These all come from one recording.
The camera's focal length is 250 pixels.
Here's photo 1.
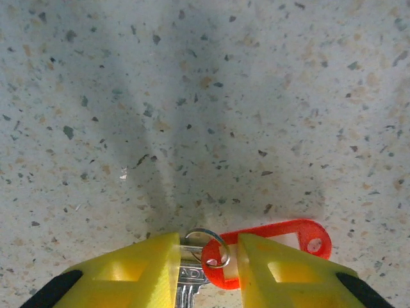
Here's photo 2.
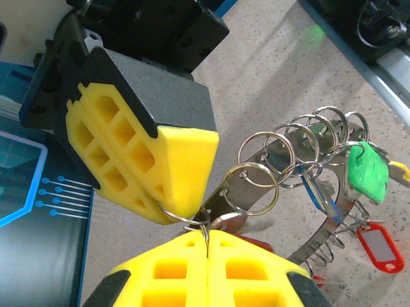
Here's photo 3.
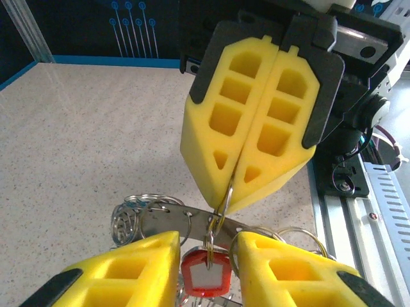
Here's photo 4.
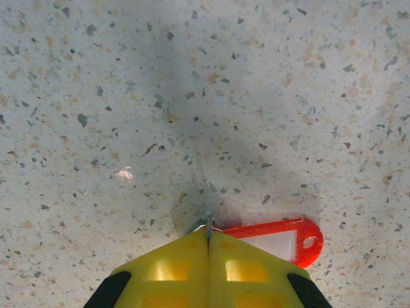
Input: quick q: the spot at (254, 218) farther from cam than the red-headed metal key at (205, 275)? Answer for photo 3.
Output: yes
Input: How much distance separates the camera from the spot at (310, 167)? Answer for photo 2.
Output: That's 4.3 in.
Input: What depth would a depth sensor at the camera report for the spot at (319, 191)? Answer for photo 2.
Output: The spot at (319, 191) sits about 4.8 in away.
